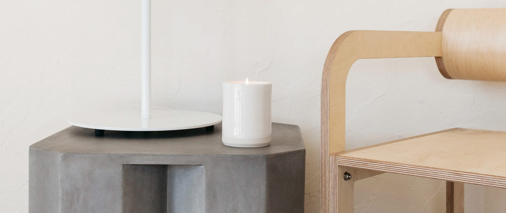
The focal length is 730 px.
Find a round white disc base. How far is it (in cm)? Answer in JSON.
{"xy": [146, 124], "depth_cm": 119.0}
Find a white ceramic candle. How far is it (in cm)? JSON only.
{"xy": [246, 114], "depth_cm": 110.0}
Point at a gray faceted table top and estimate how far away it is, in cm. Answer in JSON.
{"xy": [166, 141], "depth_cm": 114.8}
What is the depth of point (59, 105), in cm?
144.3
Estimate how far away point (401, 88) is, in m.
1.386
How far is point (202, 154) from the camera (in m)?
1.054
